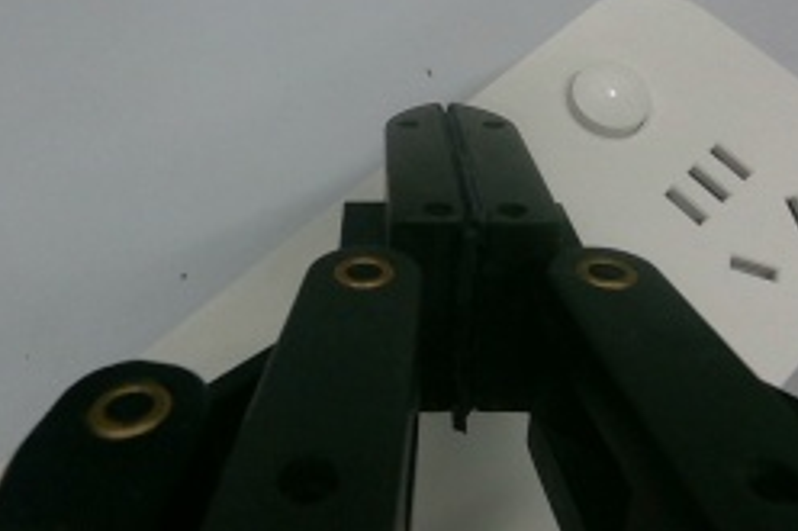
to get centred horizontally in the frame, the round button located at (x=606, y=91) needs to go left.
The position of the round button located at (x=606, y=91), relative to the white power strip located at (x=715, y=175) in the camera's left/right, up/down and forward/back directions, is 1.7 cm to the left, 1.5 cm up and 0.5 cm forward.
